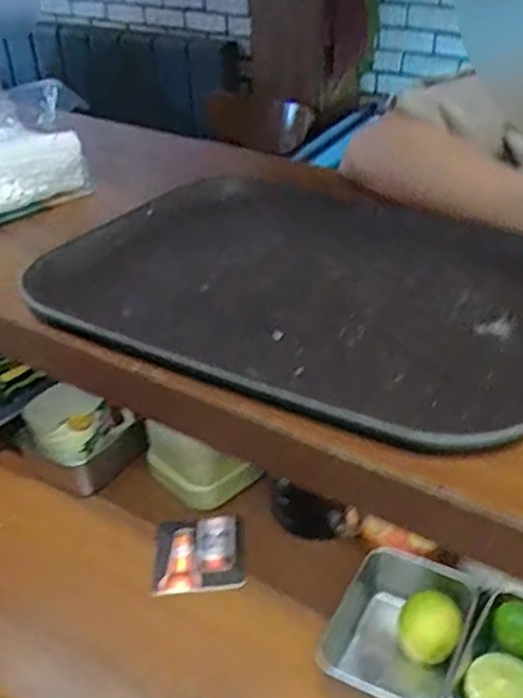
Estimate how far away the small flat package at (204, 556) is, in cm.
69.3
